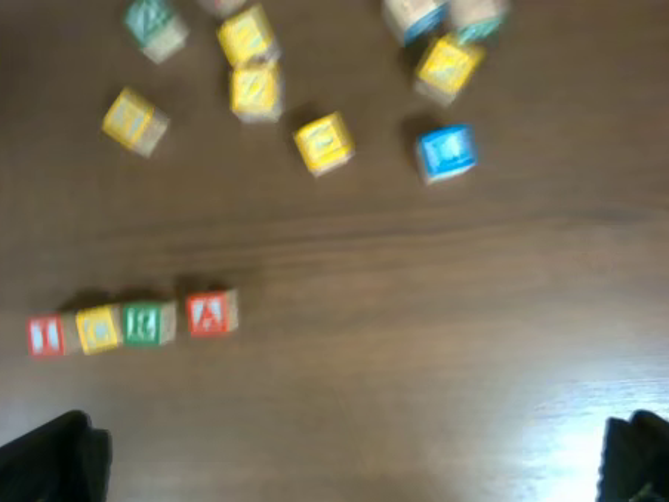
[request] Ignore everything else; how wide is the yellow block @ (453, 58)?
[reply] About 1.4 inches.
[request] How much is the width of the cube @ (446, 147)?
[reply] About 1.6 inches.
